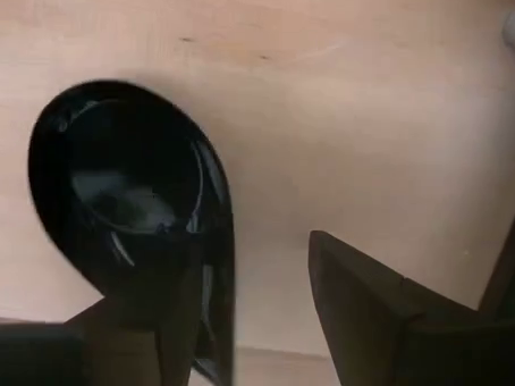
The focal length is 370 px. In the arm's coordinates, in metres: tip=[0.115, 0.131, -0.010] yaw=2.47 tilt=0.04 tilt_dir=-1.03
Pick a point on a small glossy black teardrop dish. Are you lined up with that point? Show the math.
Small glossy black teardrop dish: at (129, 189)
Going straight down, the gripper lands at: (258, 240)
Offset right in the picture ≈ -0.037 m
Offset up in the picture ≈ 0.018 m
Picture right, in the arm's axes = (cos(yaw), sin(yaw)) = (cos(2.47), sin(2.47)) = (-0.783, 0.622)
Picture up, in the arm's axes = (-sin(yaw), cos(yaw)) = (-0.622, -0.783)
Move = offset right × picture right + offset up × picture up = -0.037 × (-0.783, 0.622) + 0.018 × (-0.622, -0.783) = (0.018, -0.037) m
Goal = tip + move = (0.115, 0.131) + (0.018, -0.037) = (0.133, 0.094) m
Distance to move = √(0.018² + (-0.037)²) = 0.041 m
Lined up (within 0.02 m)? 0.041 ≥ 0.02, so no
